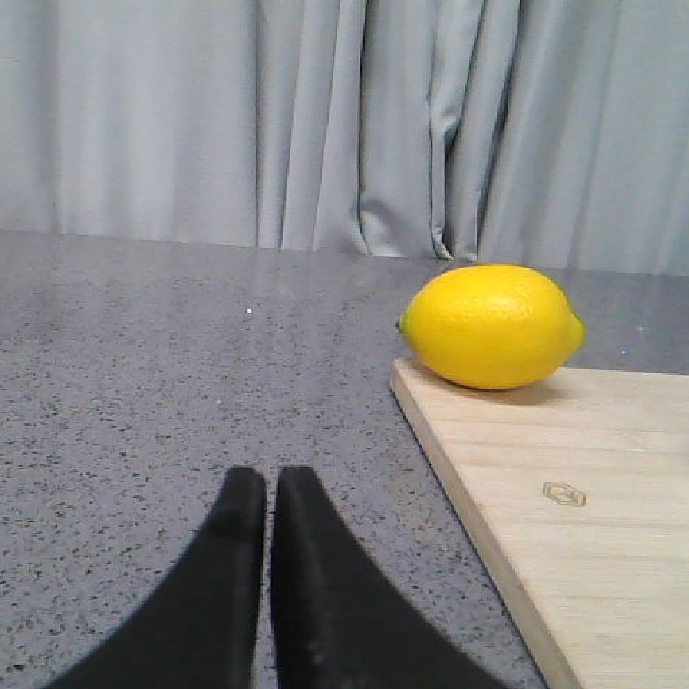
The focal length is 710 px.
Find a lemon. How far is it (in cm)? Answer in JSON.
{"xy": [493, 326], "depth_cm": 34.8}
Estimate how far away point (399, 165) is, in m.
0.70
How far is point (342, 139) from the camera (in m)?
0.68
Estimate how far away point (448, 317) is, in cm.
35.8
